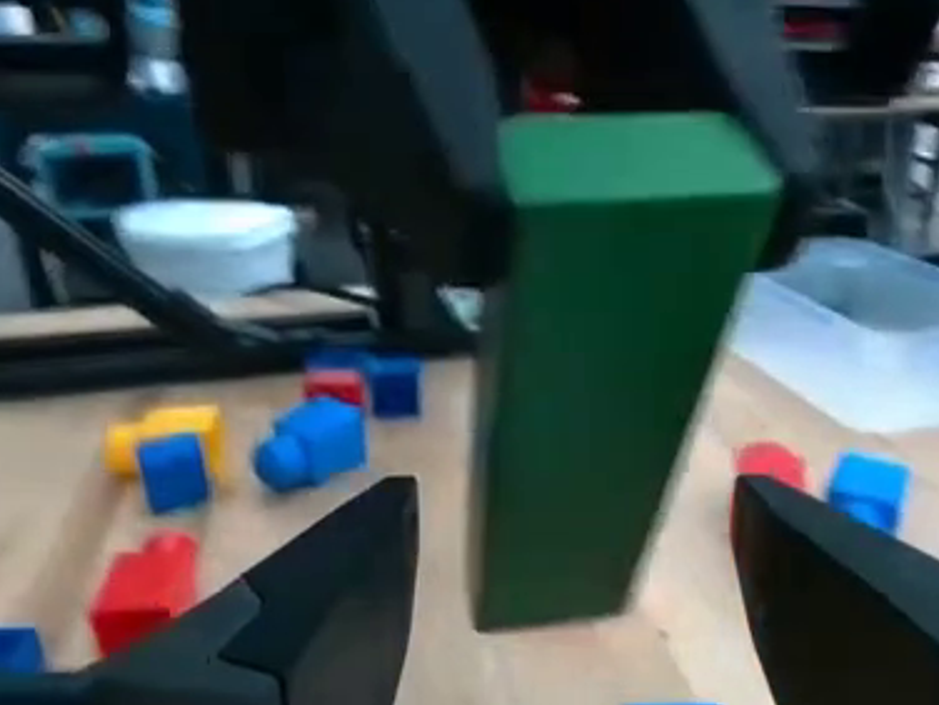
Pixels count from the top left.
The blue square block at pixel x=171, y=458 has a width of 0.029 metres.
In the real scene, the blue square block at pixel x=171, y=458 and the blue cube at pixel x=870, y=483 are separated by 0.333 metres, point to point.
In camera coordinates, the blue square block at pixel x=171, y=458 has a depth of 0.404 metres.
